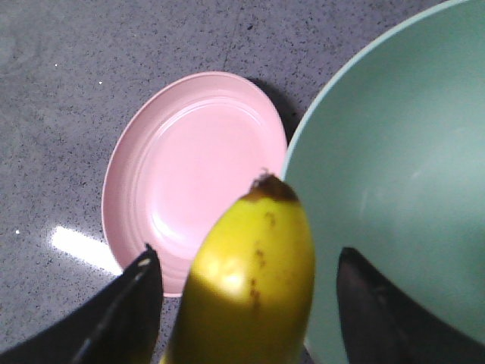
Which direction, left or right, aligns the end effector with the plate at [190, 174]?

left

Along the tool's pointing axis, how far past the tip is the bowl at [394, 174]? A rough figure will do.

11 cm

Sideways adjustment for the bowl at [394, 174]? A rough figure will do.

right by 9 cm

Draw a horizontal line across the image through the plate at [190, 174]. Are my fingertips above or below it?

below

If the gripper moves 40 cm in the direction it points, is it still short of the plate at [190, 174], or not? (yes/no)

no

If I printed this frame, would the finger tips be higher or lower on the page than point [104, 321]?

higher

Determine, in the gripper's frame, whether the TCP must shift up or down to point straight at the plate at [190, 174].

down

